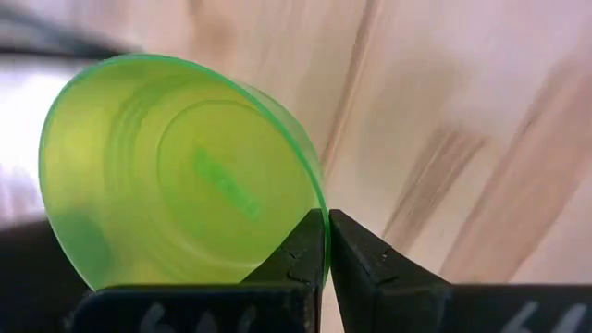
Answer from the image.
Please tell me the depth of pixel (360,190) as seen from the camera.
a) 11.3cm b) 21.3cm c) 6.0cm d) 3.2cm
b)
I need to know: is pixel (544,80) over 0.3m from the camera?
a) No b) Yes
a)
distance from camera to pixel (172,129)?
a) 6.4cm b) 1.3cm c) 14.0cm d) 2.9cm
c)
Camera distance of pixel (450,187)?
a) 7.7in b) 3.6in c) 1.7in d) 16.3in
a)
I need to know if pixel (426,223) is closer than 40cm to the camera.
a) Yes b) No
a)
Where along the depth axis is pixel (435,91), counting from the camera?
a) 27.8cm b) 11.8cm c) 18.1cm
c)
